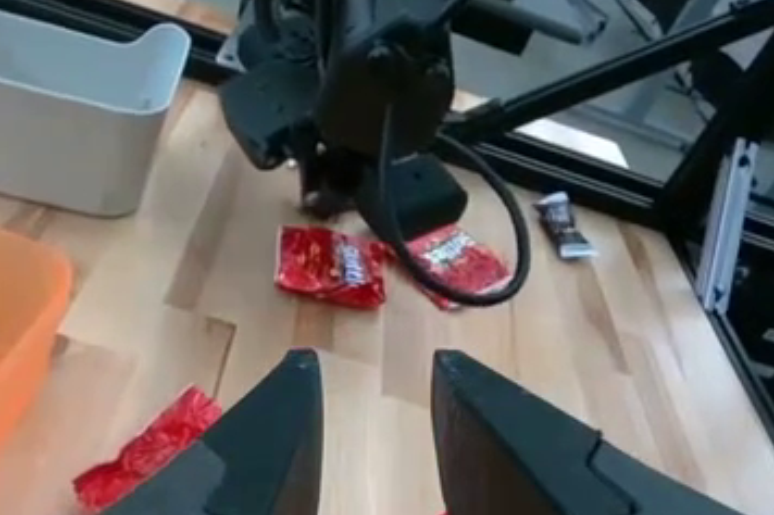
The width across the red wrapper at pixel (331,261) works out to 7 centimeters.
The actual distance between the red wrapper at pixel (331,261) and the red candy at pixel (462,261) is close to 11 centimeters.
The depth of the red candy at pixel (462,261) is 51 centimeters.
